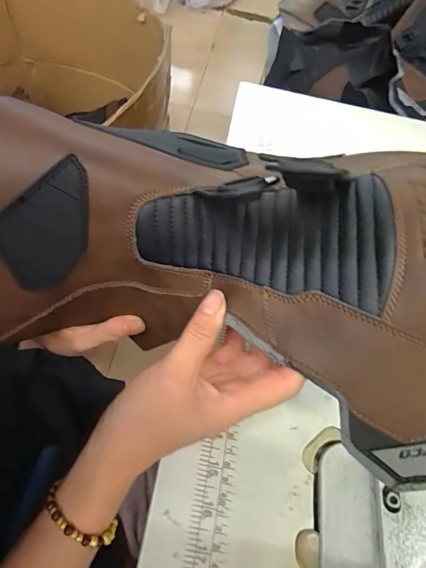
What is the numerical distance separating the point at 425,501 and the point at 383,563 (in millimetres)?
50

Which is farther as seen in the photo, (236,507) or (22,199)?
(236,507)

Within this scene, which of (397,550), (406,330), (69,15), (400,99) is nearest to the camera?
(406,330)

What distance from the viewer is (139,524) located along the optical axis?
45.1cm

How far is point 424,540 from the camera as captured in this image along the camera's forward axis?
0.264m

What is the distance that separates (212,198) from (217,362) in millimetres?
111

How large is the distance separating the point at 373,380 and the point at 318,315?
0.045m

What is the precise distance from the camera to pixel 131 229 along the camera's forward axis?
0.253 m

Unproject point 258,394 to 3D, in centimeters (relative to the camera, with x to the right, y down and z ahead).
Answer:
(2.6, 6.3, 22.3)

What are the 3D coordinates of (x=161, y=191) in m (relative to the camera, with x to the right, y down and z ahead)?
(-0.034, -0.062, 0.253)

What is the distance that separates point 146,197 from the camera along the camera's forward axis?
0.818 feet

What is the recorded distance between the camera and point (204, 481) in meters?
0.284

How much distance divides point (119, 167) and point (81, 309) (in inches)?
4.66

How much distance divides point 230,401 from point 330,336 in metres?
0.067

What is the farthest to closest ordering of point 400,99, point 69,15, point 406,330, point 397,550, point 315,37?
point 69,15 → point 315,37 → point 400,99 → point 397,550 → point 406,330

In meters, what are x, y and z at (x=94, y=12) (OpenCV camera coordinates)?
(-0.300, -0.687, 0.952)

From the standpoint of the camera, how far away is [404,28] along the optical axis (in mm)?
668

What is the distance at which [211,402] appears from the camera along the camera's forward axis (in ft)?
0.716

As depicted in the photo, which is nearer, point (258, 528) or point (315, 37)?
point (258, 528)

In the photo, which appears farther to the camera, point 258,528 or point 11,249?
point 258,528

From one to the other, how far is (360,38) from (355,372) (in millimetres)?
642

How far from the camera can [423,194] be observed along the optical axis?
225 mm

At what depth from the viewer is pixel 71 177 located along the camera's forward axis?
0.224 meters
